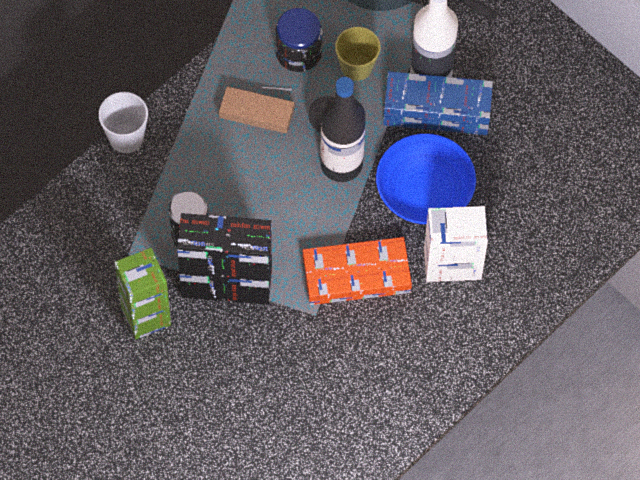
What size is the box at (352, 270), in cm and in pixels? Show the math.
Physical span ≈ 17.8 cm
Edges: (305, 277), (407, 264)
Apparent span = sqrt((407 - 305)^2 + (277 - 264)^2) = 103 px
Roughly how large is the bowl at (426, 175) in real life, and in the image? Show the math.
Physical span ≈ 16.8 cm
Edges: (381, 195), (468, 157)
Apparent span = sqrt((468 - 381)^2 + (195 - 157)^2) = 95 px
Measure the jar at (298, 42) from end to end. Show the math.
Physical span ≈ 11.7 cm
Edges: (298, 8), (298, 71)
Apparent span = 71 - 8 = 63 px
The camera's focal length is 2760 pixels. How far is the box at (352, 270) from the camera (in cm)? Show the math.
Depth = focal length * physical span / apparent span = 2760 * 17.8 / 103 = 477.0 cm
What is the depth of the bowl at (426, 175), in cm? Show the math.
Depth = focal length * physical span / apparent span = 2760 * 16.8 / 95 = 488.1 cm
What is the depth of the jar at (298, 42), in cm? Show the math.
Depth = focal length * physical span / apparent span = 2760 * 11.7 / 63 = 512.6 cm
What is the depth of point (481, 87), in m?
4.878
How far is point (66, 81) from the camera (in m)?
5.440
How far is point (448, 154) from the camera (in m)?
4.872
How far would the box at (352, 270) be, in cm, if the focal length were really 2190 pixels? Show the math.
Depth = focal length * physical span / apparent span = 2190 * 17.8 / 103 = 378.5 cm
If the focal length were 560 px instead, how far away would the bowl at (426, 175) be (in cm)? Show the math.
Depth = focal length * physical span / apparent span = 560 * 16.8 / 95 = 99.0 cm
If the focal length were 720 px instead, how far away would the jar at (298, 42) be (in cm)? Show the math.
Depth = focal length * physical span / apparent span = 720 * 11.7 / 63 = 133.7 cm
